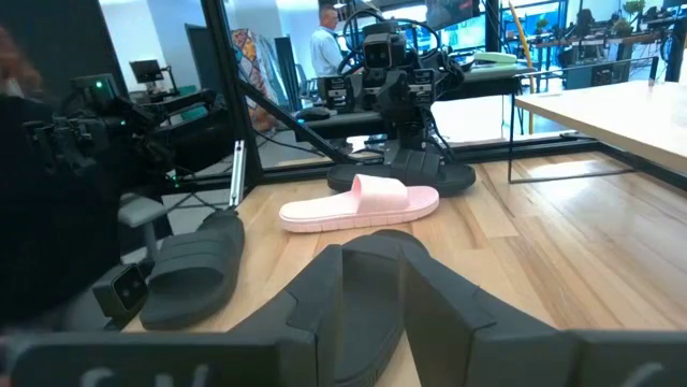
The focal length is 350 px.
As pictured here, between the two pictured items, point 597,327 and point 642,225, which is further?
point 642,225

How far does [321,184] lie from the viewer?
754mm

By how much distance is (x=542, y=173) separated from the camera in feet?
2.051

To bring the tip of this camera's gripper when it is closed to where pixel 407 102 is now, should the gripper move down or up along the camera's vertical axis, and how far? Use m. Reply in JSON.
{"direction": "up", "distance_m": 0.171}

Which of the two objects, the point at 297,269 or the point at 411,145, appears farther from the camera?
the point at 411,145

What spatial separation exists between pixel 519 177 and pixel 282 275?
1.500 feet

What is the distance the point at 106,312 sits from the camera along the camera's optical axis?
1.292 feet

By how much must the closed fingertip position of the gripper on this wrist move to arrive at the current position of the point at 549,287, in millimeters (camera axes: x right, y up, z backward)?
(203, -75, -242)

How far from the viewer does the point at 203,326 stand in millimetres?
376

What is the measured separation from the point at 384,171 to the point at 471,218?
0.677 ft

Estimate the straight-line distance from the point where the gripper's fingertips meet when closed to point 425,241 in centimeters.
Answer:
38.0

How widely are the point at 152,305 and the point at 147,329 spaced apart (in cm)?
2.5

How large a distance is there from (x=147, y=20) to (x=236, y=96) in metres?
4.566

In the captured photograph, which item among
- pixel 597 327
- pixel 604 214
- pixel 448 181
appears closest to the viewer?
pixel 597 327

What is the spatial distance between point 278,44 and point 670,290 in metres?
4.627

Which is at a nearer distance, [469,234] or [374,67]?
[469,234]

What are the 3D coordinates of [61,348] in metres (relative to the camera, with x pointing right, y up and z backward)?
(-0.028, -0.016, -0.035)

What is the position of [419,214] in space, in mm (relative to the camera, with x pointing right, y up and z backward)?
(122, -29, -532)

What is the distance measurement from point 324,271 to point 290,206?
0.495 metres

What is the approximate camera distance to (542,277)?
36.6 cm

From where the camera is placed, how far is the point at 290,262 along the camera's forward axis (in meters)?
0.470

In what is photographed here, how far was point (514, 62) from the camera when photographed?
3.303ft

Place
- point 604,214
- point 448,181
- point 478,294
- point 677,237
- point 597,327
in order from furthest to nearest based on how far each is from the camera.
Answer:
point 448,181 > point 604,214 > point 677,237 > point 597,327 > point 478,294

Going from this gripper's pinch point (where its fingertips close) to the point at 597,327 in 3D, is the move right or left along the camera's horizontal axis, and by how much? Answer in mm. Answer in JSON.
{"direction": "right", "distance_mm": 212}

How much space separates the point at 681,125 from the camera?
12.06 inches

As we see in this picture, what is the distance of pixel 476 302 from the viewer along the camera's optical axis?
0.069 meters

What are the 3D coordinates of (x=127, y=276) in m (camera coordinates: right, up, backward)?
(-0.251, -0.096, -0.408)
